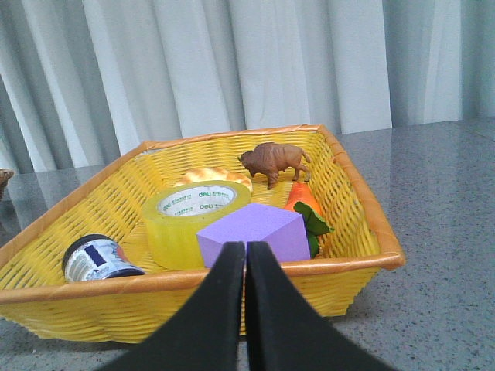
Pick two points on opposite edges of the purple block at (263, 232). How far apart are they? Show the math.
True size ≈ 7.8 cm
Endpoints: (198, 237), (305, 229)
Size in the image = √((305 − 198)² + (237 − 229)²) = 107 px
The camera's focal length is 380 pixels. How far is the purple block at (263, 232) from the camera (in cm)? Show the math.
Distance = focal length × true size ÷ size in the image = 380 × 7.8 ÷ 107 = 27.7 cm
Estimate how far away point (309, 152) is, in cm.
55.3
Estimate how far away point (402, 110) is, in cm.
73.3
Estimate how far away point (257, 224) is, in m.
0.273
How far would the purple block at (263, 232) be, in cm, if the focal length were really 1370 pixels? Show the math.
Distance = focal length × true size ÷ size in the image = 1370 × 7.8 ÷ 107 = 99.9 cm
